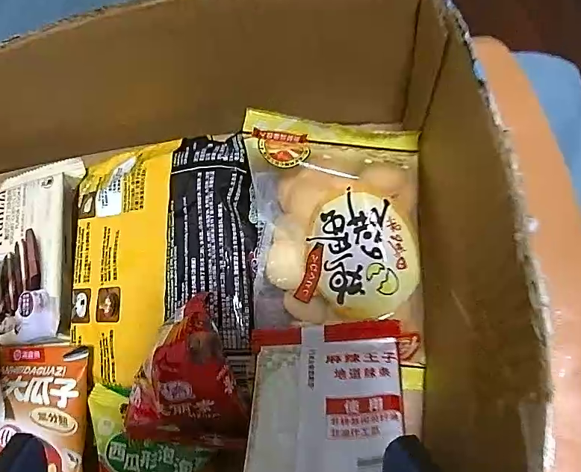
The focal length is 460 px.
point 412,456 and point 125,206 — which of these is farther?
point 125,206

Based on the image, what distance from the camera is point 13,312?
226 mm

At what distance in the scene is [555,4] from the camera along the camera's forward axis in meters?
1.578

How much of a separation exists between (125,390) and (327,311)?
107mm

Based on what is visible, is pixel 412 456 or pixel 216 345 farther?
pixel 216 345

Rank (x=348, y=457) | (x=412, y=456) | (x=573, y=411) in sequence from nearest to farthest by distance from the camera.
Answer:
(x=412, y=456) < (x=348, y=457) < (x=573, y=411)

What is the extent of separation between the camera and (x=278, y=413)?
165 mm

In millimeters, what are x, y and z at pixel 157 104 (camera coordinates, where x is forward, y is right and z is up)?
(243, -71, 75)

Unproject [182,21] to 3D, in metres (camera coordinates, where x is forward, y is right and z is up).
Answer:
(0.193, -0.046, 0.101)

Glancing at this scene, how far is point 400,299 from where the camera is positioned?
20.0cm

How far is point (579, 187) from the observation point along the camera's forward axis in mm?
266

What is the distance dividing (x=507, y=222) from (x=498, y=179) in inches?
0.60

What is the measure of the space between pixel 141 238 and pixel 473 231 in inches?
6.16

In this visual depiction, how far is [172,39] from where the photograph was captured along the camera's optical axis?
0.202 metres

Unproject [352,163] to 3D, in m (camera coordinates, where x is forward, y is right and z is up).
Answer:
(0.221, 0.031, 0.035)

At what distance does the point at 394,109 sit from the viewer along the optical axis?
0.250m

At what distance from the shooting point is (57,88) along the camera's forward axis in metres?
0.222

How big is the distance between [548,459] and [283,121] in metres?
0.179

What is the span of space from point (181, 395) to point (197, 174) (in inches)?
4.34

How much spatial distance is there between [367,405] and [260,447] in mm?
43

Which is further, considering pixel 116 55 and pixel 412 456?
pixel 116 55

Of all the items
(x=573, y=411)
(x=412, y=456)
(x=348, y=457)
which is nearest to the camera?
(x=412, y=456)

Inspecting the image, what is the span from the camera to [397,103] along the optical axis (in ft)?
0.803
